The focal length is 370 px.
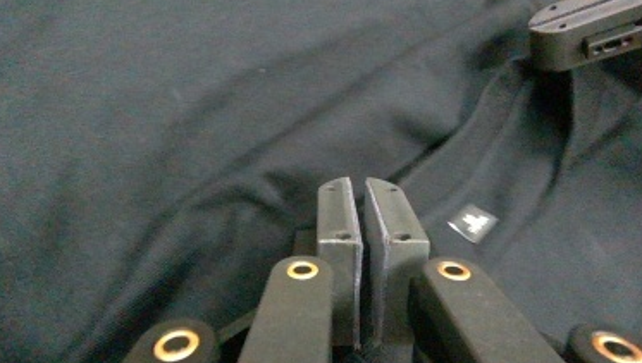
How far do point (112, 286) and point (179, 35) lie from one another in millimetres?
117

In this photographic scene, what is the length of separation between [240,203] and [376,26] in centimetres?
13.4

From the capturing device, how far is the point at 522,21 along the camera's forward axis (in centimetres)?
22.1

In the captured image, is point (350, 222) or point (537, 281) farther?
point (537, 281)

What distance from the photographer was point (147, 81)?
0.525ft

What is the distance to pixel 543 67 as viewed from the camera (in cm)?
17.3

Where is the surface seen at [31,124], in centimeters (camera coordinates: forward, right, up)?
(14.0, -11.0, 2.2)

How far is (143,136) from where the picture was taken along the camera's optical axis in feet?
0.49

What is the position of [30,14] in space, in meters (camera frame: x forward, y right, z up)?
(0.162, -0.128, 0.074)

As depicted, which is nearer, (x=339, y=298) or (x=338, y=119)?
(x=339, y=298)

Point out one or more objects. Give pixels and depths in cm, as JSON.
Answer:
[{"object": "small white label", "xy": [472, 222], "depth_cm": 17.3}]

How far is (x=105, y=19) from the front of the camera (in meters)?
0.17

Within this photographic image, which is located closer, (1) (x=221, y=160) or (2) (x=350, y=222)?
(2) (x=350, y=222)

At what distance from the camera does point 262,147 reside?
6.38 inches

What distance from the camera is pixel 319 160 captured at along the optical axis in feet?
0.54

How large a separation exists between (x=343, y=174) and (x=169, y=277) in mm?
81

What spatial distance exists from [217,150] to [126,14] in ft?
0.28

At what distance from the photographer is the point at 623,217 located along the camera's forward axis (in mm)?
203
